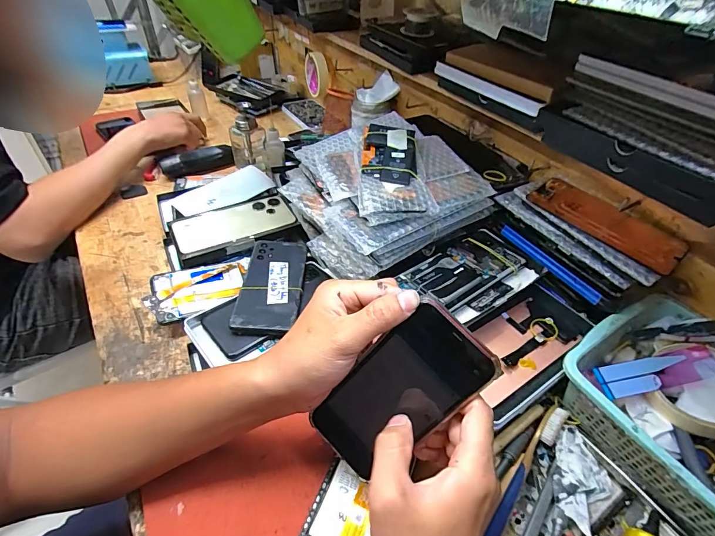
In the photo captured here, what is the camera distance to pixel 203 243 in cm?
53.5

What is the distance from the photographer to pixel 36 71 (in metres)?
0.81

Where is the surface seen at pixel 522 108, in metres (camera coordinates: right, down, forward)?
(0.188, -0.182, 0.422)

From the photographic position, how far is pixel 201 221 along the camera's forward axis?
55.1 centimetres

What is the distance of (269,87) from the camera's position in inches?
37.10

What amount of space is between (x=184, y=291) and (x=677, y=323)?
56.5cm

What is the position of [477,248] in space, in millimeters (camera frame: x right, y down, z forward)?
(150, -24, 464)

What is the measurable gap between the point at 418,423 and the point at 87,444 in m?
0.26

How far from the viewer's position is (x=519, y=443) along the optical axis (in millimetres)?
355

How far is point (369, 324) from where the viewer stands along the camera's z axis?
0.26m

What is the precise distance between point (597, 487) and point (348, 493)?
0.23 metres

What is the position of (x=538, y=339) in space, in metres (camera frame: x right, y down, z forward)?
(0.197, 0.078, 0.404)

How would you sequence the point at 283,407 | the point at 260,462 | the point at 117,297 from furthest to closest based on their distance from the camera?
the point at 117,297 > the point at 260,462 > the point at 283,407

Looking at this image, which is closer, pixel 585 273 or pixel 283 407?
pixel 283 407

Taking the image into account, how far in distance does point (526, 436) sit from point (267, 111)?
2.843 ft

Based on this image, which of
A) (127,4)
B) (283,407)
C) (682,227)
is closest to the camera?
(283,407)

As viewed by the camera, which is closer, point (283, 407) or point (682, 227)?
point (283, 407)

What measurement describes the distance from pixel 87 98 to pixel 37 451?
92.4cm

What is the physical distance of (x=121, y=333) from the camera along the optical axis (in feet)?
1.43

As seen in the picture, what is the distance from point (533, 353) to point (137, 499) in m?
0.40

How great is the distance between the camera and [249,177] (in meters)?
0.65

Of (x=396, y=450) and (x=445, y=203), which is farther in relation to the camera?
(x=445, y=203)

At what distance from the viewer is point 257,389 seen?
0.27 m
